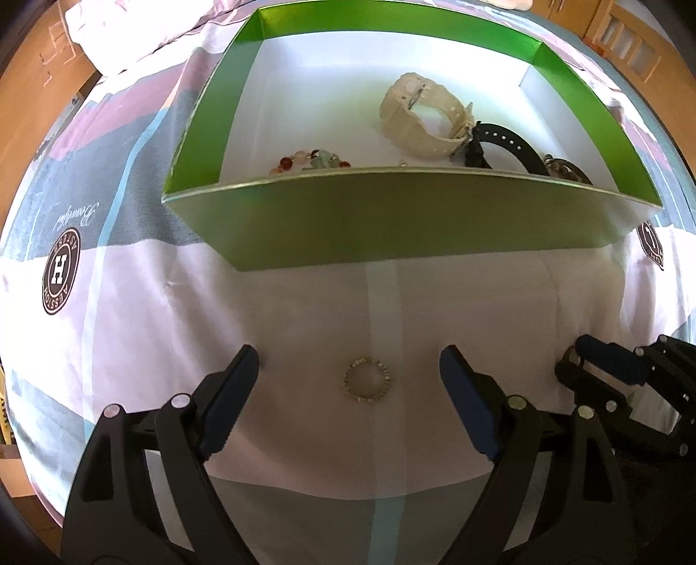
Question: Compute the depth of the green box @ (391,221) in camera coordinates.
Answer: It's about 9.7 cm away.

Question: Is the bedsheet @ (130,330) farther from the camera than the black watch @ (501,141)? Reply YES or NO.
Answer: NO

Question: Estimate the distance between the camera and the point at (174,149).
Answer: It's about 16.0 cm away.

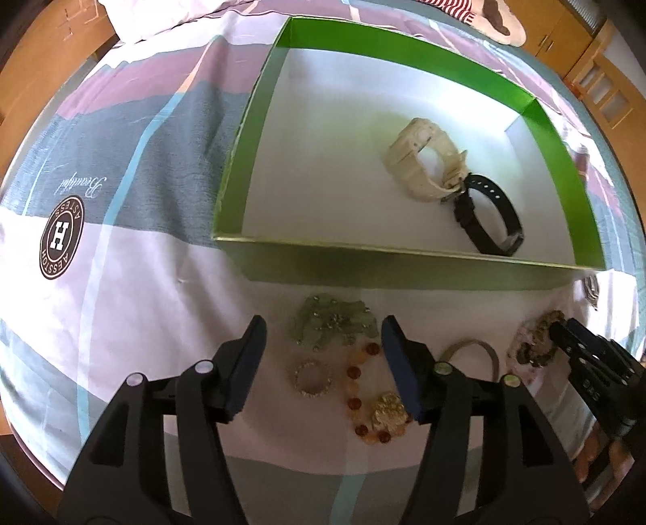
Question: Compute the depth of the bedspread @ (133,283) in camera coordinates.
Answer: It's about 13.2 cm away.

Question: Is the point at (357,101) farther from the camera than the box @ (404,265)? Reply YES or NO.
Answer: YES

Question: Estimate the distance between the camera and the point at (335,416).
Answer: It's about 12.4 cm away.

